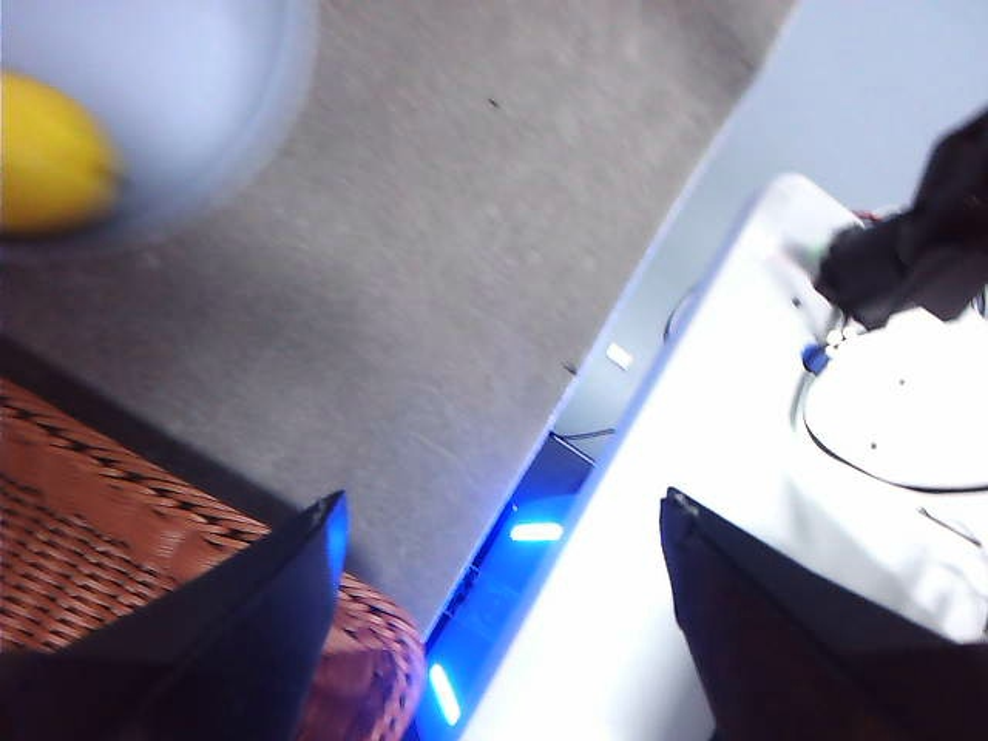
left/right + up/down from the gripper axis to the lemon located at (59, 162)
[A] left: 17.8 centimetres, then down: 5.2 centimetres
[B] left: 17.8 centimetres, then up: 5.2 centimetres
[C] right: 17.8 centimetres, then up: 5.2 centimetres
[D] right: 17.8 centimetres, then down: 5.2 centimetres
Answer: B
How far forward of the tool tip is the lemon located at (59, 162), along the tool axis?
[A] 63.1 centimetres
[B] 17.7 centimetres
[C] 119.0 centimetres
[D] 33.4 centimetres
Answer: B
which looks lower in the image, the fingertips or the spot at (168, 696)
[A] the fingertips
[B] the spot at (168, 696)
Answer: B
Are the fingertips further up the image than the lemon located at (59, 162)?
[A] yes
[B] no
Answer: B
